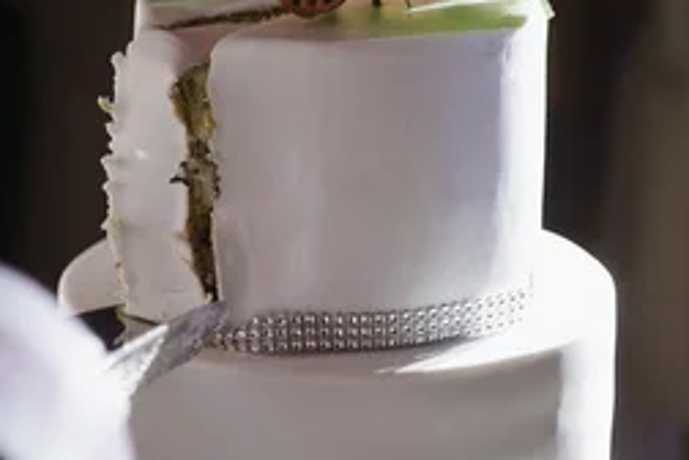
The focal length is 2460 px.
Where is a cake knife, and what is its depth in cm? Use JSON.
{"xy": [165, 349], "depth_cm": 98.2}
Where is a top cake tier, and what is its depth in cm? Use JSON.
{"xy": [329, 154], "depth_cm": 103.7}
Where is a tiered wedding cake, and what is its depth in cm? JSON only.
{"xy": [370, 305], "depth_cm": 105.3}
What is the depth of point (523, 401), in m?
1.061
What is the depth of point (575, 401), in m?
1.090
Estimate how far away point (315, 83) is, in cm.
103.3
